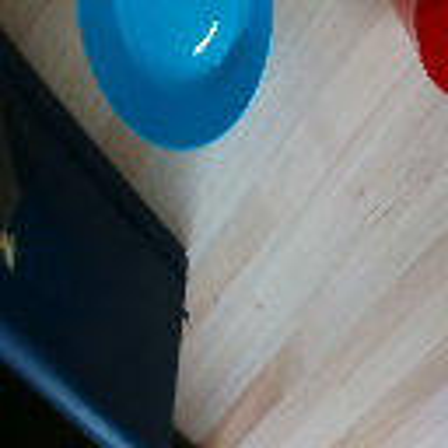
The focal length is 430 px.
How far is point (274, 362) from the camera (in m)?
0.400
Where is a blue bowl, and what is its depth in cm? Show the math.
Position in the image: (176, 68)
Opposite edges: (96, 75), (260, 75)
Size in the image = 260 − 96 = 164 px
Real size ≈ 10.8 cm
Distance from the camera = focal length × real size / size in the image = 430 × 10.8 / 164 = 28.3 cm
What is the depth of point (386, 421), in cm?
42.2
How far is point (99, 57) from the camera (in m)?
0.284
